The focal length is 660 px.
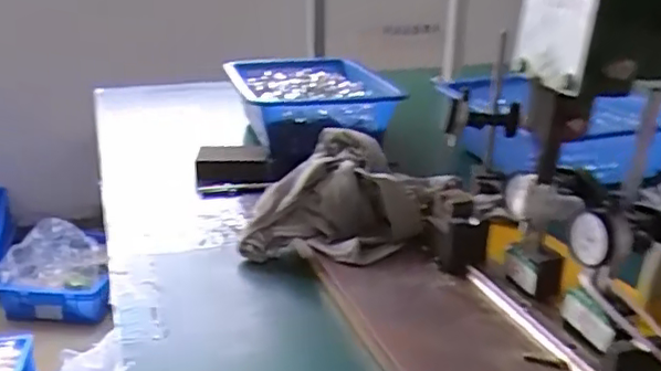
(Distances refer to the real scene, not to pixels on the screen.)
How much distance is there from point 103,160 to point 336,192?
1259 mm

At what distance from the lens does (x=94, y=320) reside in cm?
189.4

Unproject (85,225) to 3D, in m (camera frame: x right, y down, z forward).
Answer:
(-0.887, 0.146, 2.362)

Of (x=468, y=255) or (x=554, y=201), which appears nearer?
(x=554, y=201)

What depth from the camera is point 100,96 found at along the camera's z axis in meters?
1.504

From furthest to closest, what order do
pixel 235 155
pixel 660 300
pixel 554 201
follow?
1. pixel 235 155
2. pixel 660 300
3. pixel 554 201

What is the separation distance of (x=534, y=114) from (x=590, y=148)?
266 millimetres

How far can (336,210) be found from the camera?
2.122 feet

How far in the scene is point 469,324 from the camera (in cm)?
52.2

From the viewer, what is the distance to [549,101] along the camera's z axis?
435 mm

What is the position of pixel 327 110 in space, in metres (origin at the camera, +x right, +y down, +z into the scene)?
(-0.004, -0.102, 0.910)

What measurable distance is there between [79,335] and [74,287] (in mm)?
138

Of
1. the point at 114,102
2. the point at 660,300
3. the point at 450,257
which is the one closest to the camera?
the point at 660,300

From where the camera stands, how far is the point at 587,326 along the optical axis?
0.488 metres

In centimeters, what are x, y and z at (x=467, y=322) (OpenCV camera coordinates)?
(10.8, 10.9, 52.4)

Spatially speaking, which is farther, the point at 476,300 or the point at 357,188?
the point at 357,188

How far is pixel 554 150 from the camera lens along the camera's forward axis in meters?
0.445

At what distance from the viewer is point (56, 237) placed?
2.101 meters

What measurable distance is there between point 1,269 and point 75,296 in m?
0.315

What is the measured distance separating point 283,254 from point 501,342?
0.844 ft

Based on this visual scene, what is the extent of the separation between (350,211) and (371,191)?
3.3 centimetres

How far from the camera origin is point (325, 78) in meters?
1.027

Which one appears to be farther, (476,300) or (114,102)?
(114,102)
